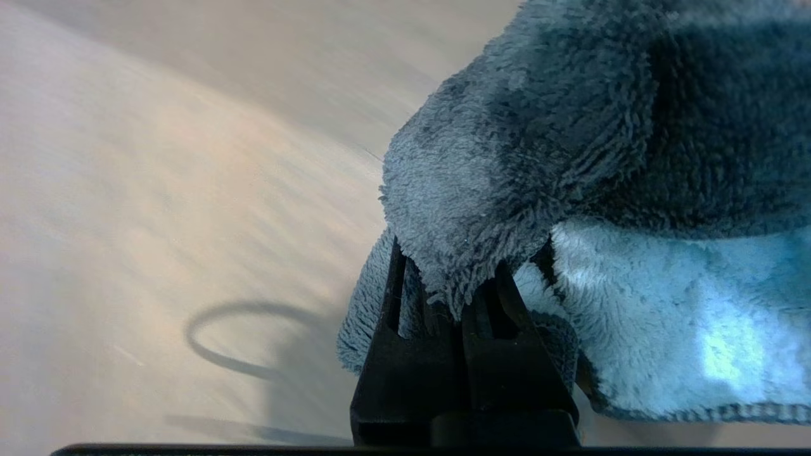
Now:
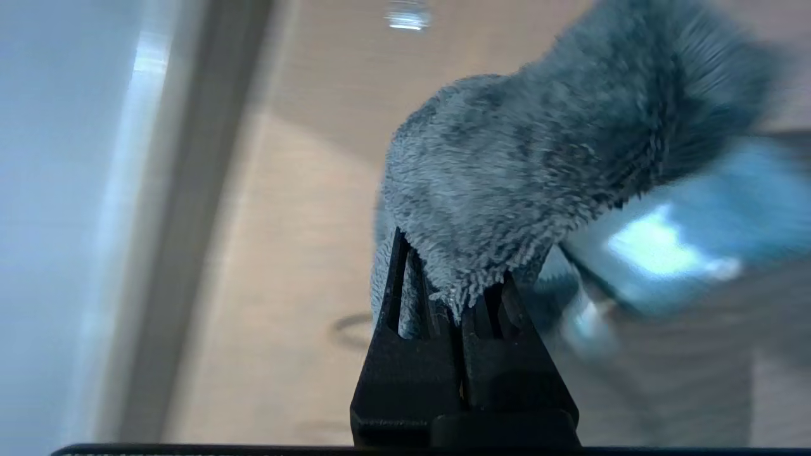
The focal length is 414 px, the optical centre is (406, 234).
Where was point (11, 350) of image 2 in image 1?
out of view
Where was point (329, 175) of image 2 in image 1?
[78, 57]
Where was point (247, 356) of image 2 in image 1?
[29, 288]
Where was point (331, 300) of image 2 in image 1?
[101, 204]
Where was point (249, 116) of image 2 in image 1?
out of view
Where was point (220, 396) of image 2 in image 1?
[9, 340]
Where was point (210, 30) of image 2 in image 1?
out of view
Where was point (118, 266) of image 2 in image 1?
out of view
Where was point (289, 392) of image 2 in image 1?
[77, 318]
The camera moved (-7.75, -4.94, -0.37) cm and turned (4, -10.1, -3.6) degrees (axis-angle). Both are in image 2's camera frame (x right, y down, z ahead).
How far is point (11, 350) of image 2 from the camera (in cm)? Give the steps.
Same point in image 1: out of view, so can't triangulate
Estimated depth ≈ 29.0 cm
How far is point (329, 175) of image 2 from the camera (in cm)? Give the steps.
Same point in image 1: (78, 57)
Lens distortion: small
Corrected for the turn = (78, 57) rotated by (-4, 10.1, 3.6) degrees = (199, 92)
Shift in x = 199 - 329 = -130 px
Pixels from centre = 199 - 406 = -207 px
Depth = (focal length × move right - pixels from centre × move ahead) / shift = (414 × (-7.75) - (-207) × (-0.37)) / (-130) = (-3208.5 - 76.59) / (-130) = -3285.09 / (-130) = 25.3 cm
